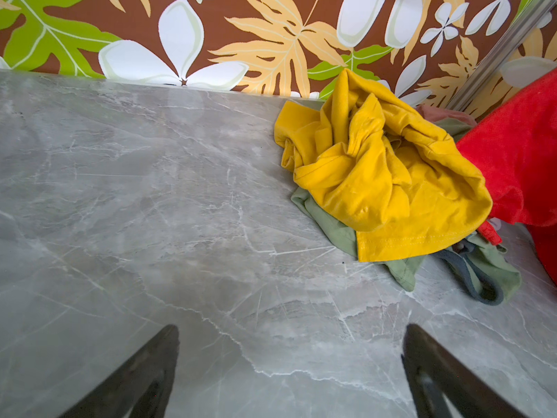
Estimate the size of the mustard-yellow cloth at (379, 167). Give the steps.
True size ≈ 21.4 cm
Opposite edges: (325, 101), (446, 247)
Size in pixels = √((446 - 325)² + (247 - 101)²) = 190 px
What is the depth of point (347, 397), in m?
0.206
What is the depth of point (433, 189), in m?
0.253
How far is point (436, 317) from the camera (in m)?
0.276
